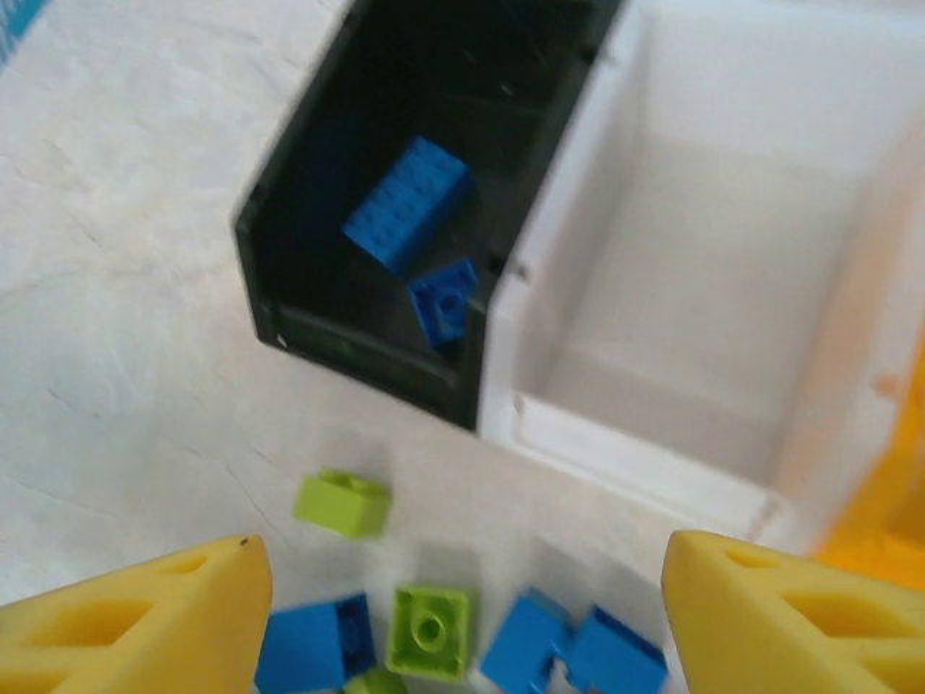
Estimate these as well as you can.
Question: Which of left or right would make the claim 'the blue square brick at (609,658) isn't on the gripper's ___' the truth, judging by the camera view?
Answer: Left.

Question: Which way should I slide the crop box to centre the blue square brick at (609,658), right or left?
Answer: Right.

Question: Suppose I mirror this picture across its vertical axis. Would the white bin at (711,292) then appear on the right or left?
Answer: Left.

